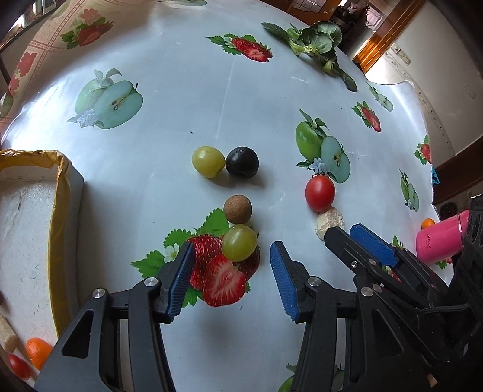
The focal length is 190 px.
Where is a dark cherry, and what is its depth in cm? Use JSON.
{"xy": [242, 161], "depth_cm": 14.6}
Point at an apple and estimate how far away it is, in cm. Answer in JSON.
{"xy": [119, 101], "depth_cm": 14.6}
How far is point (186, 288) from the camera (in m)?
0.089
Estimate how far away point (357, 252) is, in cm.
10.4
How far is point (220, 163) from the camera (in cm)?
14.2
